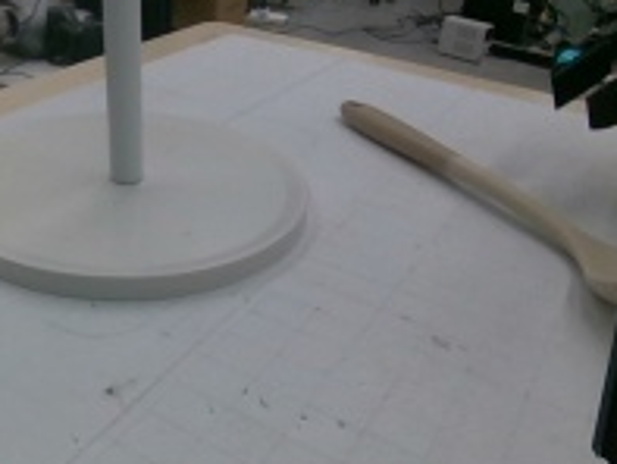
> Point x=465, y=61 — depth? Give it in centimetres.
336.3
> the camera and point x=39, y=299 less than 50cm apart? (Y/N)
Y
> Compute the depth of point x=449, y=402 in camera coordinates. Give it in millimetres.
279
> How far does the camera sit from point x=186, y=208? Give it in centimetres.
36.5
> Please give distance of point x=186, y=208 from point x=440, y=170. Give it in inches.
7.3
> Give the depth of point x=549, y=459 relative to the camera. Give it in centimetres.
26.0
